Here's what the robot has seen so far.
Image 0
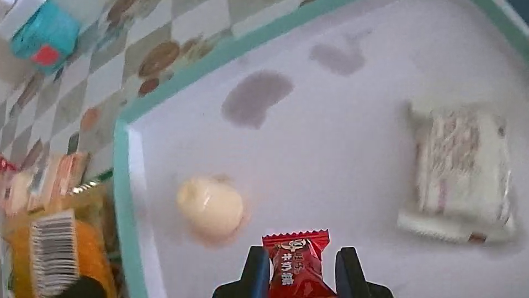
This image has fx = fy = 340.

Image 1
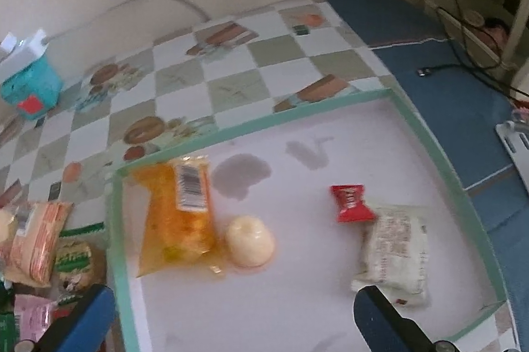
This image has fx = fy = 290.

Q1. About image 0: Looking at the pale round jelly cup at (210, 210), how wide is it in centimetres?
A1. I'd say 3.6 cm.

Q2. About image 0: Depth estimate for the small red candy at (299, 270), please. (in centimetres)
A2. 12.9 cm.

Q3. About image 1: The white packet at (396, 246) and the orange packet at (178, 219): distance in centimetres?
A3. About 16.4 cm apart.

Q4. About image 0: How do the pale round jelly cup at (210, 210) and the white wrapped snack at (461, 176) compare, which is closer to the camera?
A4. The white wrapped snack is closest.

